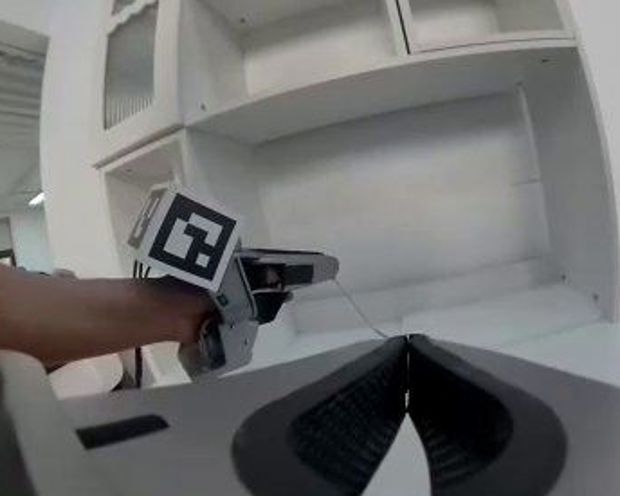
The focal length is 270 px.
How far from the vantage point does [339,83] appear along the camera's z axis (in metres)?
0.380

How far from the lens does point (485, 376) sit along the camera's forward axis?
0.222 feet

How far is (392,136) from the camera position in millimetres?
576

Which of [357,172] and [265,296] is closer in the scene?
[265,296]

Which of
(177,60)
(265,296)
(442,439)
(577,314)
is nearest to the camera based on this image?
(442,439)

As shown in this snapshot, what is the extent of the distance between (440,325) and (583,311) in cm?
29.3

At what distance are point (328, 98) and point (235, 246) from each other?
1.119ft

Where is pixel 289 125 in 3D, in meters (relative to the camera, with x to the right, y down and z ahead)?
(-0.056, -0.261, 0.572)

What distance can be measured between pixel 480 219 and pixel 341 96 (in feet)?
1.369

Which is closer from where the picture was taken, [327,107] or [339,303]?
[327,107]

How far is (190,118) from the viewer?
0.467m

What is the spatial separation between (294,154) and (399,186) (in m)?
0.272

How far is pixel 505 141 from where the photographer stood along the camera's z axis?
47.9cm

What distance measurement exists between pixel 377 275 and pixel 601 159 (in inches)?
21.21

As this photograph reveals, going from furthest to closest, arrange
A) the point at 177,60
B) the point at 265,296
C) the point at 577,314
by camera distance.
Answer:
the point at 177,60
the point at 577,314
the point at 265,296

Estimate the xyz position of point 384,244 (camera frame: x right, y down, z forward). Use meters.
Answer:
(0.176, -0.006, 0.640)

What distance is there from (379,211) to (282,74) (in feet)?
1.397

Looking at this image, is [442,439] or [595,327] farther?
[595,327]

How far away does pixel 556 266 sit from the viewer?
46.9 cm

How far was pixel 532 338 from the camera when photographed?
0.365 m

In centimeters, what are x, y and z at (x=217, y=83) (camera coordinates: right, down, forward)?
(-22.3, -34.0, 55.2)

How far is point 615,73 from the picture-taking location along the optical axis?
0.960 ft

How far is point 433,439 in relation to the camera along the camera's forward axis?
0.089 meters
